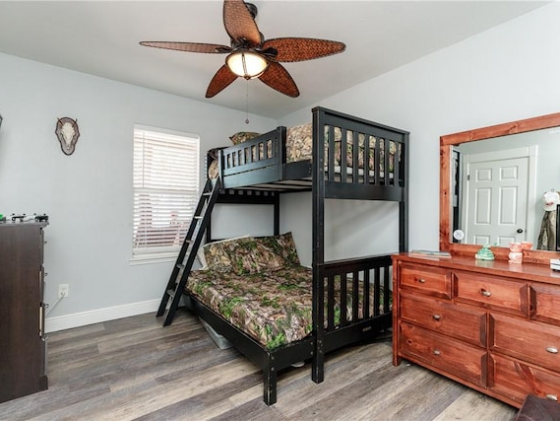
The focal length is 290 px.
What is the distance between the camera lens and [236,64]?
5.99 feet

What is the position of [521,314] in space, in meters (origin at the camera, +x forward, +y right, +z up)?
(1.53, 1.28, -0.55)

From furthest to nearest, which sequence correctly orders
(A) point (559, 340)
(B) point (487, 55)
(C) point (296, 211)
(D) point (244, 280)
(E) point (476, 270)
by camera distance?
(C) point (296, 211) → (D) point (244, 280) → (B) point (487, 55) → (E) point (476, 270) → (A) point (559, 340)

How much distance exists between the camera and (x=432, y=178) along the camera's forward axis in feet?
8.09

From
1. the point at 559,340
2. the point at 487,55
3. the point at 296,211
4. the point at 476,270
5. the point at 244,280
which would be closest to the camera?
the point at 559,340

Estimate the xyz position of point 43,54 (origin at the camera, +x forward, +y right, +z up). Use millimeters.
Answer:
(2612, -2044, 1348)

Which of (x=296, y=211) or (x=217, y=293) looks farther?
(x=296, y=211)

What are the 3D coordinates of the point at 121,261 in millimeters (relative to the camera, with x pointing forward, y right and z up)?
(3186, -1684, -546)

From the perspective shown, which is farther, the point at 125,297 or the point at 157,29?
the point at 125,297

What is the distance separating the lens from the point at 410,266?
204 cm

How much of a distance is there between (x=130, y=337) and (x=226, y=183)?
5.42 feet

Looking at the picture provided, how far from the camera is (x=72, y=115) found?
2926 mm

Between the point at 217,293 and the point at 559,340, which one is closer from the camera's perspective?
the point at 559,340

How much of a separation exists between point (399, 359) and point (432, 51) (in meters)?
2.48

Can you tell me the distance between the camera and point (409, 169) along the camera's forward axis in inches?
104

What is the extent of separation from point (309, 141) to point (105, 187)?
7.46 ft

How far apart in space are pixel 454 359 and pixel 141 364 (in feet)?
7.13

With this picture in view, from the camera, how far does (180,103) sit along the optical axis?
351 centimetres

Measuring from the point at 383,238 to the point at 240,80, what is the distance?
2133mm

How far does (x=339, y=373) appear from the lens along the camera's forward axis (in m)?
2.05

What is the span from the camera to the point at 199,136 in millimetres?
3644

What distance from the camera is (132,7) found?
1.95 meters

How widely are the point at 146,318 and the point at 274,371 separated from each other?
197 cm
